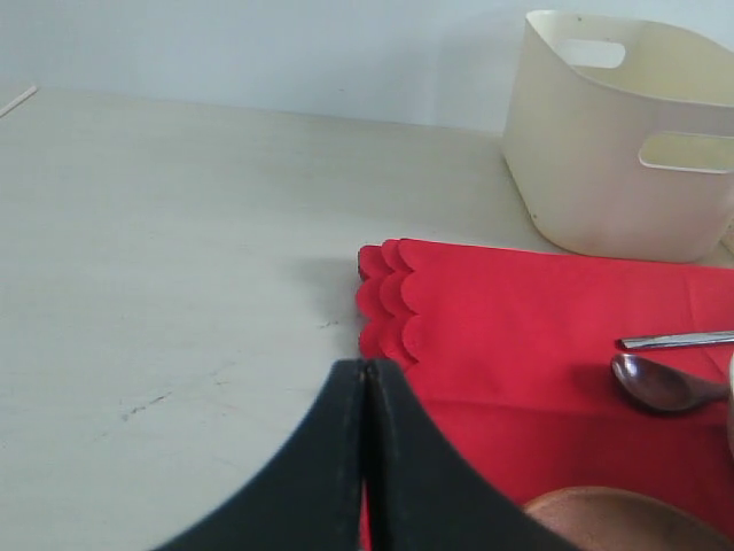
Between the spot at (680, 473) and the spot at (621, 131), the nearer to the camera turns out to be the spot at (680, 473).
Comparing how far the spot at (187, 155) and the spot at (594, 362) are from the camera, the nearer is the spot at (594, 362).
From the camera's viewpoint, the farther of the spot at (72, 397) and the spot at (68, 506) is the spot at (72, 397).
